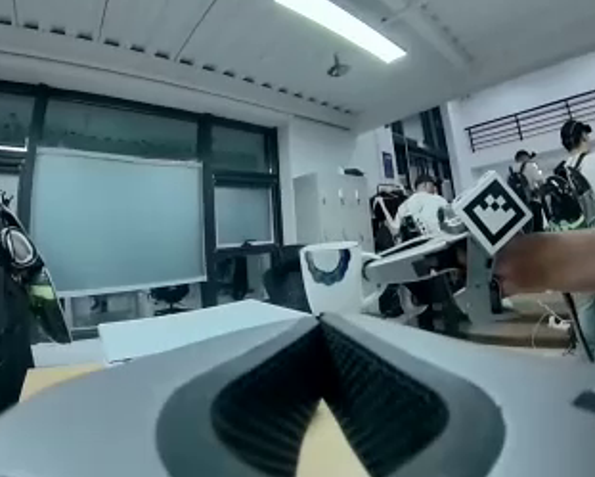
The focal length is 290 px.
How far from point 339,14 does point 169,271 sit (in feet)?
8.884

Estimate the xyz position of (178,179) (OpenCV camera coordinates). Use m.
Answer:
(-1.259, -0.588, 2.901)

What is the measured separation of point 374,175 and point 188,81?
10.122 ft

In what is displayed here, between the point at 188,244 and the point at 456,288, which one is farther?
the point at 188,244

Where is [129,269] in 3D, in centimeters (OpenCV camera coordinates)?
(-157.9, 33.6, 259.5)

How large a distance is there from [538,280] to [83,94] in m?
3.330

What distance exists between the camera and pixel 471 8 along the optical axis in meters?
1.683

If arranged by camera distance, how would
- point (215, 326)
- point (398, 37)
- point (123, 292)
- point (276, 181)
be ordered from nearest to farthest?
point (215, 326)
point (398, 37)
point (123, 292)
point (276, 181)

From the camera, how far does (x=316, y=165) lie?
11.987 feet

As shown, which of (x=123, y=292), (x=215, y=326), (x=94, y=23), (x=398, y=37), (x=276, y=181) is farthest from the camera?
(x=276, y=181)

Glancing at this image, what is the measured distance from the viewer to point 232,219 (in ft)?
10.799

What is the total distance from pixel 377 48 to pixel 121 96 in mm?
2426

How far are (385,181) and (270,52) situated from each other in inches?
114.23

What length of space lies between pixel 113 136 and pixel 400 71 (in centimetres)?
320.0

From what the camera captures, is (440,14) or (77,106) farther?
(77,106)

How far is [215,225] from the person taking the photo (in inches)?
122.11

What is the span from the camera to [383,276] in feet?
1.046

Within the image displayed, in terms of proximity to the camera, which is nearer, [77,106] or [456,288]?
[456,288]

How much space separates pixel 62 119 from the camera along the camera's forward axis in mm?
2170

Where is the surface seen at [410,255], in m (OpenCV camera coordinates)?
(0.120, 0.021, 0.299)

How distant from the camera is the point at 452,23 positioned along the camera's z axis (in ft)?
6.257

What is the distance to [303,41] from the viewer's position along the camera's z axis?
7.251 feet

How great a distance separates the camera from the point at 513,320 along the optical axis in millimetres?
2399
